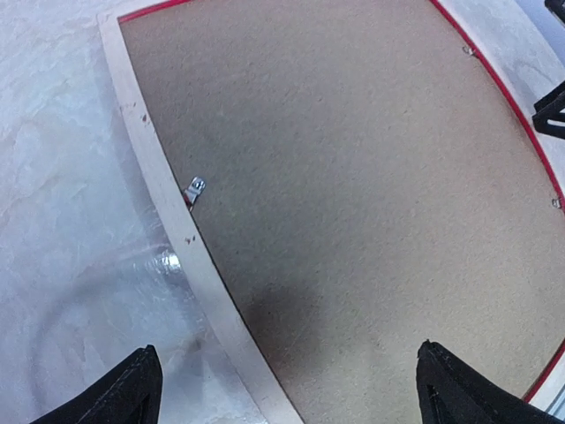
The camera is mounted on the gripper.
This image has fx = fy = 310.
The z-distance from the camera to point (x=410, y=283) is 6.8 inches.
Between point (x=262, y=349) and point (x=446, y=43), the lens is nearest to point (x=262, y=349).
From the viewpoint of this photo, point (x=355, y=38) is 8.6 inches away.
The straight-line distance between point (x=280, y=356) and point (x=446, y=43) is 12.0 inches.
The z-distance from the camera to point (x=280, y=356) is 6.0 inches.
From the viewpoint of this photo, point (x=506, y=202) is 8.1 inches away.
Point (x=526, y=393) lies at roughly 6.7 inches from the camera.
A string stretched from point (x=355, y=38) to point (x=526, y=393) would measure 12.8 inches.
